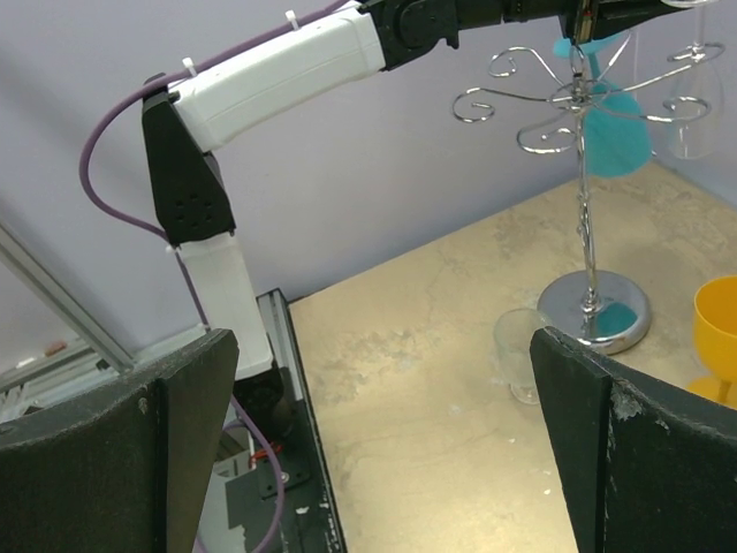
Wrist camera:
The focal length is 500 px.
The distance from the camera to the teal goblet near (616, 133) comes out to 57.0 centimeters.
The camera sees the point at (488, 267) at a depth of 81.3 centimeters.
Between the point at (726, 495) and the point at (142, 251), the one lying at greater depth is the point at (142, 251).
